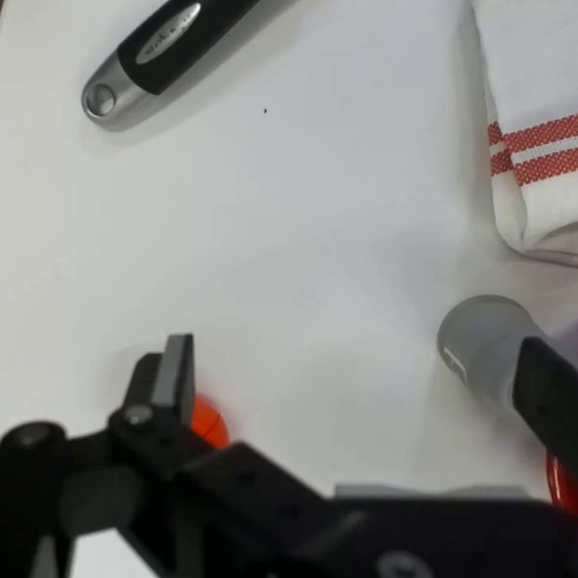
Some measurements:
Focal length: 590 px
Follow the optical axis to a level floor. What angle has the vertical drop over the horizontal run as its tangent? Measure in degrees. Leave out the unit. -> 77
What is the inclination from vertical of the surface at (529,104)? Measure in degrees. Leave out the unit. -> 79
